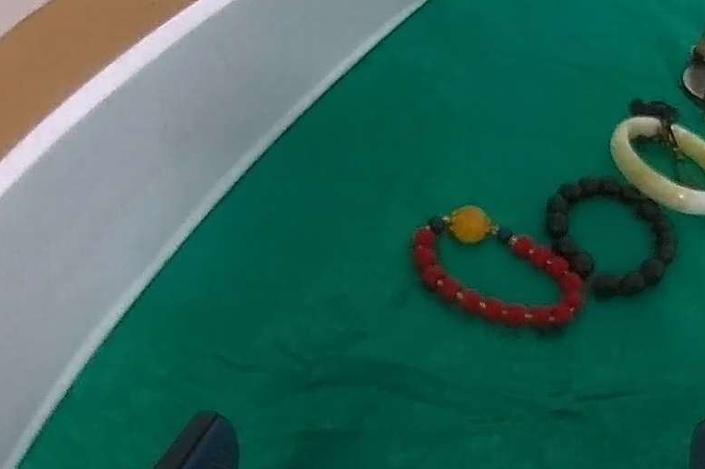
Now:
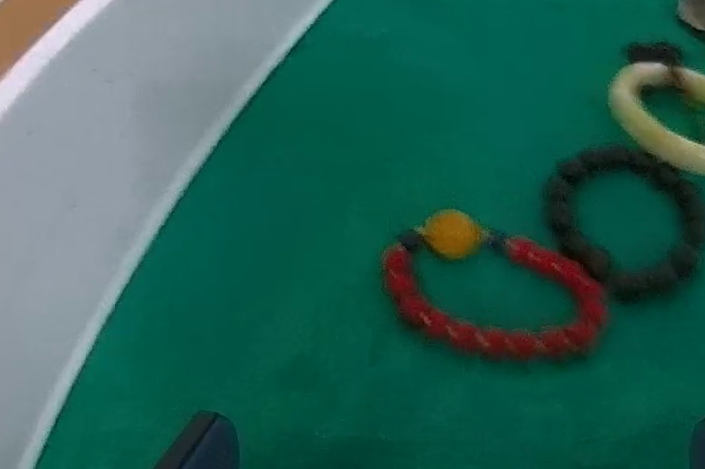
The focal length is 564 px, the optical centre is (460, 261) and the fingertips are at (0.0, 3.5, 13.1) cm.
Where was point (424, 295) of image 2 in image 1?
[441, 266]
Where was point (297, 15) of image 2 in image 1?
[363, 37]
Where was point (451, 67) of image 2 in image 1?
[485, 100]
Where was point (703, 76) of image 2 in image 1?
[690, 132]
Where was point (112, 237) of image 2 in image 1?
[182, 200]
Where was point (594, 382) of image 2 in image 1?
[568, 351]
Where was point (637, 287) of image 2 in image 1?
[612, 286]
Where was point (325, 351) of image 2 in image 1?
[357, 294]
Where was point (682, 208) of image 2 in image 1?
[656, 233]
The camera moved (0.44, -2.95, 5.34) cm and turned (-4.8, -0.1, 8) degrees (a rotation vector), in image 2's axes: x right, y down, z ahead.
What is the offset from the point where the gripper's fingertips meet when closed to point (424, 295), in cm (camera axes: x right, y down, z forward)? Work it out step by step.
Match in image 1: (441, 266)
Lens distortion: small
Without the rotation = (441, 266) rotated by (4.8, 0.1, -8) degrees = (440, 221)
Parallax in y = 221 - 295 = -74 px
Pixels from centre = 221 - 261 = -40 px
Depth = (focal length * move down - pixels from centre * move ahead) / parallax = (564 * (-2.95) - (-40) * 5.34) / (-74) = (-1663.8 - (-213.6)) / (-74) = -1450.2 / (-74) = 19.6 cm
Right of the camera = (x - centre x) * depth / focal length = (424 - 460) * 19.6 / 564 = -1.3 cm
Down from the camera = (y - centre y) * depth / focal length = (295 - 261) * 19.6 / 564 = 1.2 cm
Offset = (right, down, depth) - fingertips = (-1.3, 1.2, 19.6) - (0.0, 3.5, 13.1) = (-1.3, -2.3, 6.5) cm
Between the fingers? no
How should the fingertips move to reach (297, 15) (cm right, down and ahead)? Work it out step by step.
Match in image 1: (363, 37)
Lens distortion: too large to triangulate
Depth ~ 26.5 cm
Right of the camera ~ -8.5 cm
Down from the camera ~ -12.9 cm
Offset = (right, down, depth) - fingertips = (-8.5, -12.9, 26.5) - (0.0, 3.5, 13.1) = (-8.5, -16.4, 13.4) cm
Between the fingers? no
